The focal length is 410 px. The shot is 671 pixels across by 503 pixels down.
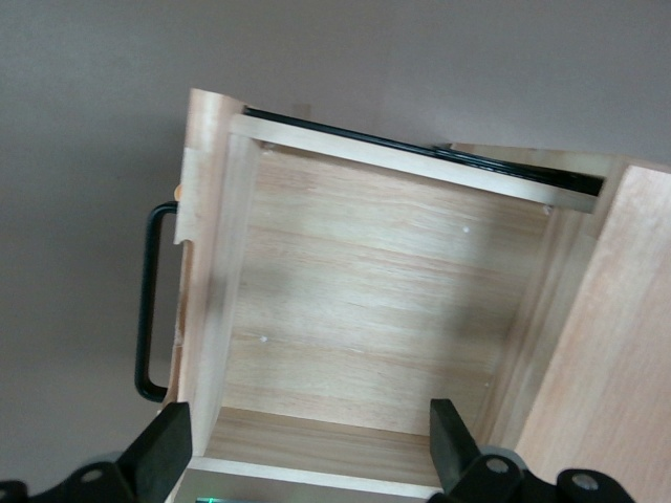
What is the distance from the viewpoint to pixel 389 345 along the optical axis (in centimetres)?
39.2

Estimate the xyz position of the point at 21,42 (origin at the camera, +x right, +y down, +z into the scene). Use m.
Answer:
(-0.380, -0.258, 0.487)

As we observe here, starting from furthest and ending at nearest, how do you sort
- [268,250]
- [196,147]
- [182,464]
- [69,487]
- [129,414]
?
[129,414] → [268,250] → [196,147] → [182,464] → [69,487]

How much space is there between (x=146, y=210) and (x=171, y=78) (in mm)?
174

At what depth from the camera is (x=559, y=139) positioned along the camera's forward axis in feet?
1.82

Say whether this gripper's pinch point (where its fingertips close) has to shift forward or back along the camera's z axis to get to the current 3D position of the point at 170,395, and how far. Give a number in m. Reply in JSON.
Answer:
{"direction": "forward", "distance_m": 0.128}

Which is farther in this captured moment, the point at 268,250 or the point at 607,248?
the point at 268,250

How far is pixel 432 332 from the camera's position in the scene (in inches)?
15.39

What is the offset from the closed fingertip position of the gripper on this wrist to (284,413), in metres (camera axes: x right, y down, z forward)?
(-0.043, 0.105, 0.246)

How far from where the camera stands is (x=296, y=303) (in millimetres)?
373

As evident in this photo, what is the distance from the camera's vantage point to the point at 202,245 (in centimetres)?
25.6

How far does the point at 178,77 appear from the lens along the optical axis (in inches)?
19.95

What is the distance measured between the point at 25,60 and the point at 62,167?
128 mm

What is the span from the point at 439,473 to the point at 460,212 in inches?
10.22

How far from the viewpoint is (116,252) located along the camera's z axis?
56.5 cm

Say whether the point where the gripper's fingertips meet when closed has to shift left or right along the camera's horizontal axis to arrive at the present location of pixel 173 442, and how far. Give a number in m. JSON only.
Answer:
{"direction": "left", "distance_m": 0.042}

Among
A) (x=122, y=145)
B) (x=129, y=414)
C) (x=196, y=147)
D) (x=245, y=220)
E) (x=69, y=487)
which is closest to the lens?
(x=69, y=487)

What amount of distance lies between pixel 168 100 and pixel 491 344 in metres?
0.48

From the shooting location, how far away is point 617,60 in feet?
1.74

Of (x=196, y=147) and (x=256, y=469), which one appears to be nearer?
(x=196, y=147)

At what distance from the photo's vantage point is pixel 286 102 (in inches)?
20.53

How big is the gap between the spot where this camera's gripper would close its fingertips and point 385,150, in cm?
17.0

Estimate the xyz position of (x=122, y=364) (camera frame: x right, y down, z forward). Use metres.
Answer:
(-0.329, 0.162, 0.613)

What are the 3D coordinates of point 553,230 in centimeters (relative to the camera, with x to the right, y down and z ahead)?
(18.5, -2.4, 35.0)

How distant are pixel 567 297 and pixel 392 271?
0.15 m

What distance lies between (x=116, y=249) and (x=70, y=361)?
0.20 meters

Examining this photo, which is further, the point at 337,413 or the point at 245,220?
the point at 337,413
